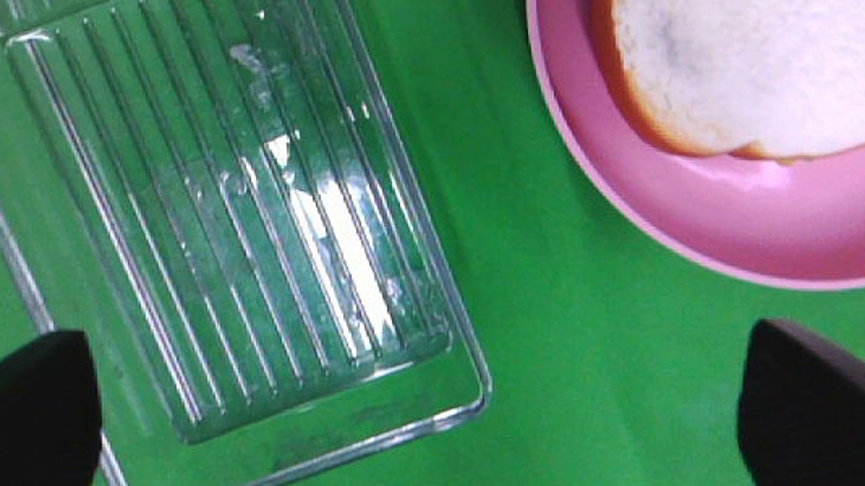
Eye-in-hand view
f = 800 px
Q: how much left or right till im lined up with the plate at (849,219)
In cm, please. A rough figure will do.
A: Right: 16 centimeters.
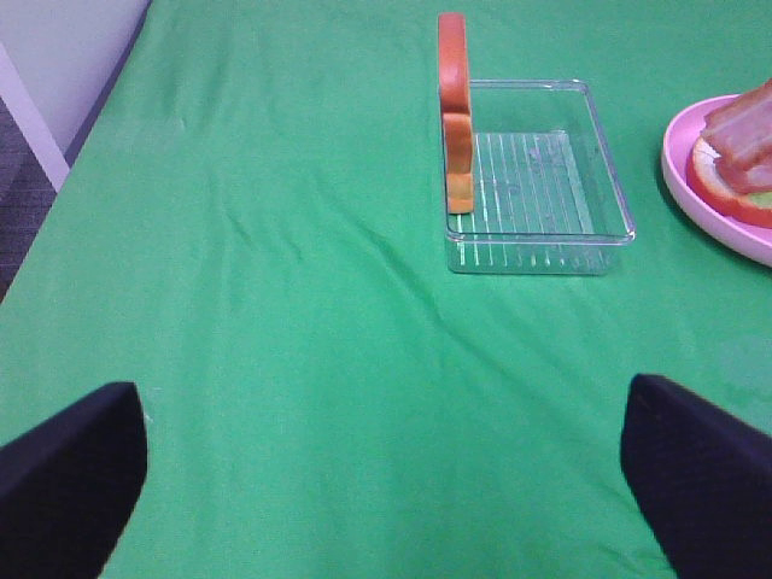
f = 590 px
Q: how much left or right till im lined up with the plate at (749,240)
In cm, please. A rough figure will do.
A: Right: 27 centimeters.
